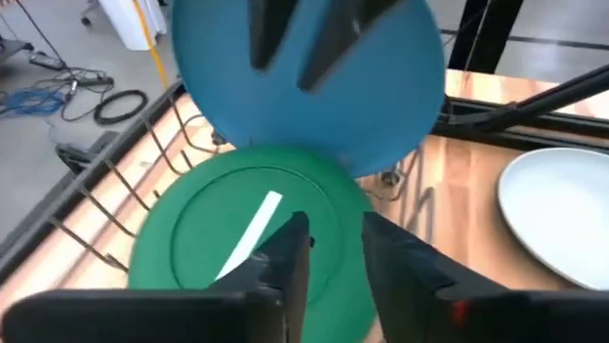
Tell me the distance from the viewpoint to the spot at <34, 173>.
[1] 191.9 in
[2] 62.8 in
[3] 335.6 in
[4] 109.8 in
2
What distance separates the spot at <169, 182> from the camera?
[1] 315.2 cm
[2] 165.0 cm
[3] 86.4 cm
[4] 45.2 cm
4
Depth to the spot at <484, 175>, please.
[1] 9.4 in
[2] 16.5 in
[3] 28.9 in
2
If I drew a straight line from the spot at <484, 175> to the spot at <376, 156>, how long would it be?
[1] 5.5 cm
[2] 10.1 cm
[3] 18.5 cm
3
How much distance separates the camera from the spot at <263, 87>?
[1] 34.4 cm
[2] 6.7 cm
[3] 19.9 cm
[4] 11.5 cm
1
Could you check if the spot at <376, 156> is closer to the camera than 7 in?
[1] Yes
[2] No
2
